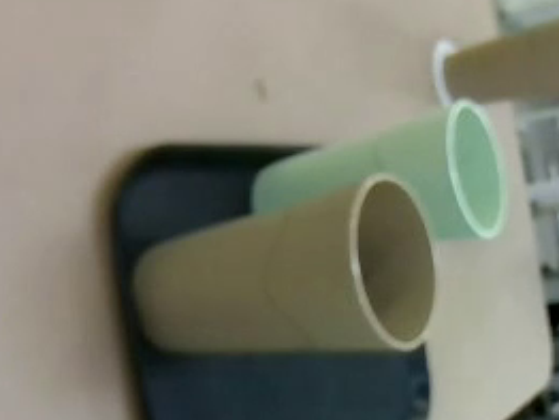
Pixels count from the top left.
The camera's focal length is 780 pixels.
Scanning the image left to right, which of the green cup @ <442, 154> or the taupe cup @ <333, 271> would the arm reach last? the green cup
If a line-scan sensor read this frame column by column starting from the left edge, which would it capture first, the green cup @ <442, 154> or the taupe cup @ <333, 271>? the taupe cup
